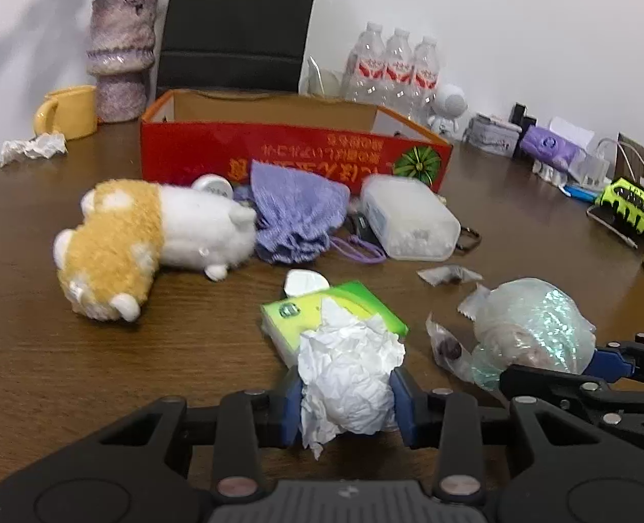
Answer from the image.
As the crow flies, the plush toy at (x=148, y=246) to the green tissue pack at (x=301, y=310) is 3.8 in.
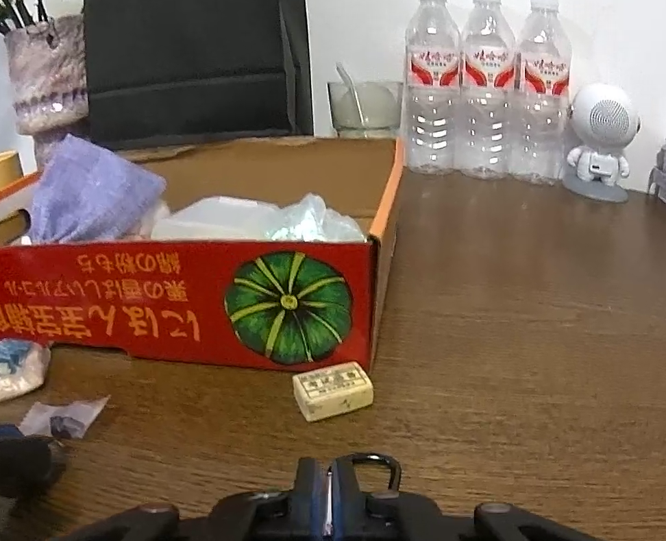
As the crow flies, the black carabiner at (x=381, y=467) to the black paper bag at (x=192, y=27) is 19.5 in.
